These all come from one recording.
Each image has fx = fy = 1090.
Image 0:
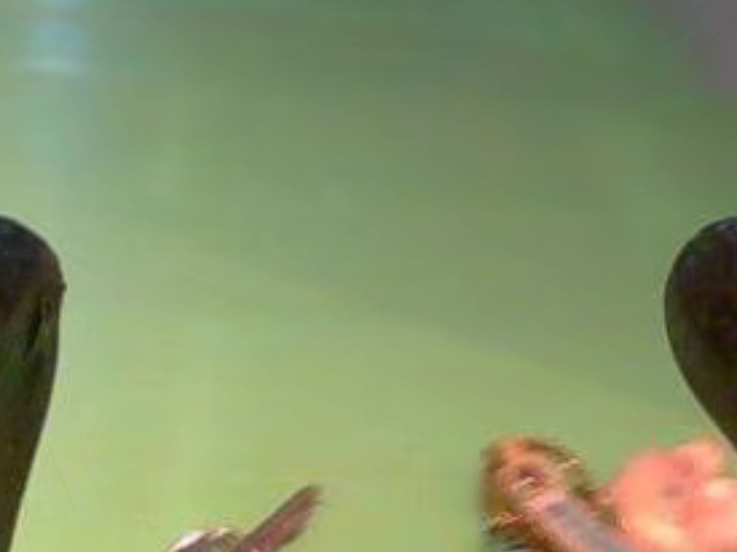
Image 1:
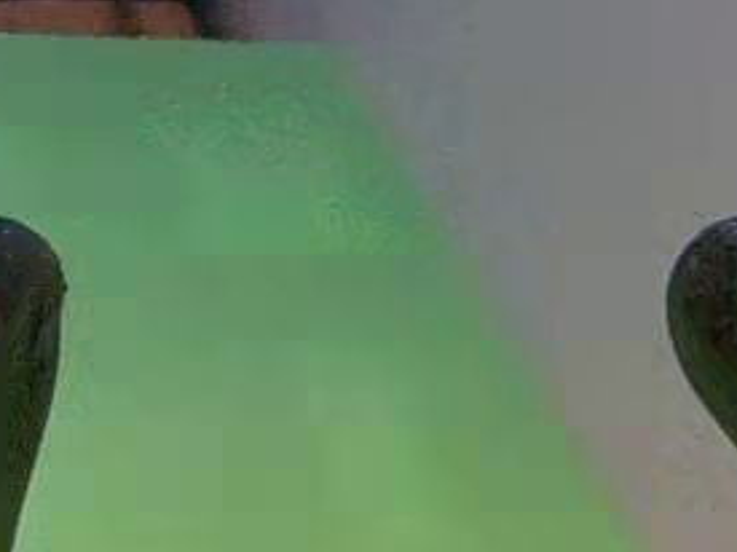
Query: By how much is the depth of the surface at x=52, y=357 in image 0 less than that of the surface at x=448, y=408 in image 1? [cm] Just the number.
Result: 24.6
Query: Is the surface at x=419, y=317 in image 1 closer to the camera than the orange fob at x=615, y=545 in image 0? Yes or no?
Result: no
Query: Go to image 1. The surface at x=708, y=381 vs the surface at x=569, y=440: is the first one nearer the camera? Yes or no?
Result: yes
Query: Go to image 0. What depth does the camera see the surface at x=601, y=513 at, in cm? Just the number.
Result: 25.5
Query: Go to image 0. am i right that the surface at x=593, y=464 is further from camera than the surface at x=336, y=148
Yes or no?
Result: no
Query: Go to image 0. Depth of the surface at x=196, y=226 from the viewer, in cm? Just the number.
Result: 33.8
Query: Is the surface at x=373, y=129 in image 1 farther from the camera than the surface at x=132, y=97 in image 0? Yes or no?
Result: yes
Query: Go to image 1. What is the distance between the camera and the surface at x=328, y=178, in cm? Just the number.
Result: 46.0
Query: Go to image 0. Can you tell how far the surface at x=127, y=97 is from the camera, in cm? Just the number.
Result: 40.0
